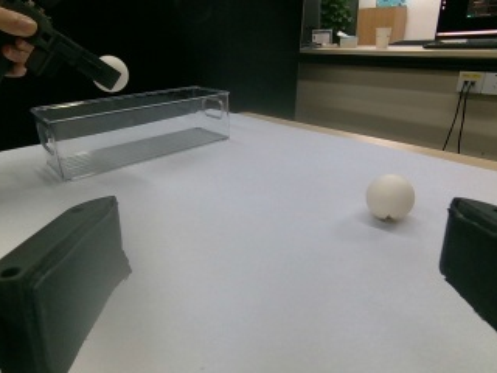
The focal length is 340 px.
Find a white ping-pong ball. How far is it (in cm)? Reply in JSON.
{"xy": [390, 190], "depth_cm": 27.5}
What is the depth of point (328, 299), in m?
0.21
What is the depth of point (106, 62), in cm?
36.4
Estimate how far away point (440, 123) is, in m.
1.44
